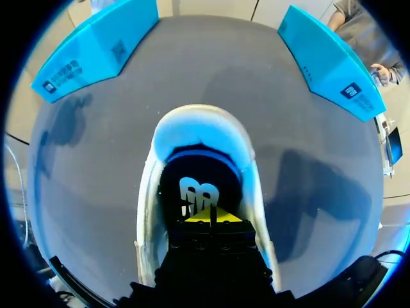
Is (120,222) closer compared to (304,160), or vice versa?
(120,222)

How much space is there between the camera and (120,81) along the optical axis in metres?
0.179

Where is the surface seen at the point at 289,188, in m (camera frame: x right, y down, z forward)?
(0.109, 0.044, 0.172)

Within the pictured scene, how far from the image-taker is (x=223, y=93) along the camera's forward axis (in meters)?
0.190

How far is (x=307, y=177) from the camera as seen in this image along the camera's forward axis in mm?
178

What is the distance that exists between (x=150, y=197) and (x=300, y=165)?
8.03 inches

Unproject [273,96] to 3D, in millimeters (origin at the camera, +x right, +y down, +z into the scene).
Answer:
(101, -105, 200)

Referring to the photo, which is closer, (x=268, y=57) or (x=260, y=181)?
(x=260, y=181)

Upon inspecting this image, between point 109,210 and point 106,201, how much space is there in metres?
0.014

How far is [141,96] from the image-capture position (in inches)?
6.96

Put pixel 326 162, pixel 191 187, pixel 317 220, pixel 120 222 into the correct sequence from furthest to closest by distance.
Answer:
pixel 326 162
pixel 317 220
pixel 120 222
pixel 191 187

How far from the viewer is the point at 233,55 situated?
213 mm

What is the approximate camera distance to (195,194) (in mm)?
95

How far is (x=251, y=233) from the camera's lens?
0.070 m

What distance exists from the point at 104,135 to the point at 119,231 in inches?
5.82

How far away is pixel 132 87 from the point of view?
0.179m

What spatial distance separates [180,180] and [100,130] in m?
0.189
